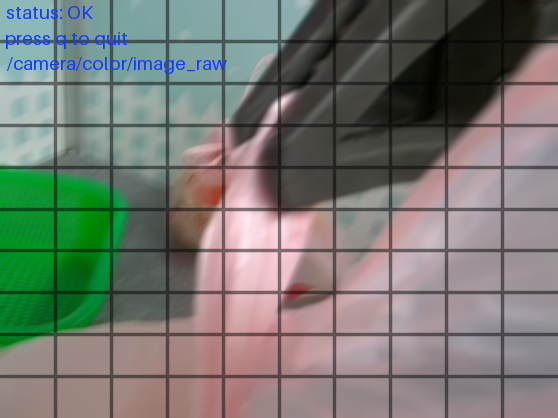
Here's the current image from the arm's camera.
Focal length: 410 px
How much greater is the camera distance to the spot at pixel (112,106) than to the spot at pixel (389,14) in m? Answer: 0.712 metres
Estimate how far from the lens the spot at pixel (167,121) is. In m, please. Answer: 0.775 metres
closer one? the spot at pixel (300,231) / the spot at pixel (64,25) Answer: the spot at pixel (300,231)
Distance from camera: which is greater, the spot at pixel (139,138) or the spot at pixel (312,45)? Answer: the spot at pixel (139,138)
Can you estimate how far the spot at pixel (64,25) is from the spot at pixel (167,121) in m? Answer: 0.257 metres
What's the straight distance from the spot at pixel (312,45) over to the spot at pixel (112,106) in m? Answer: 0.805 metres
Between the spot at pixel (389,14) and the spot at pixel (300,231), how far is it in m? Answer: 0.041 metres
